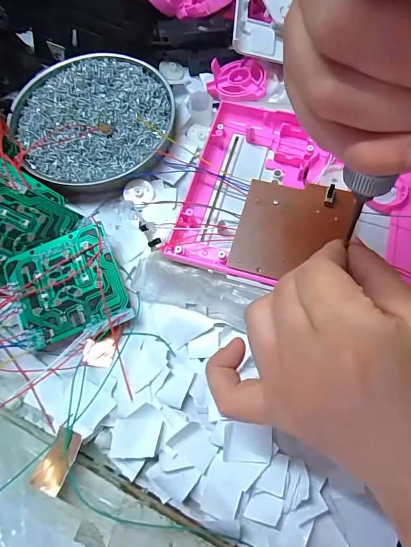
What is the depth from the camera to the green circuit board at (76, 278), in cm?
25.8
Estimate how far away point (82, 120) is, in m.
0.319
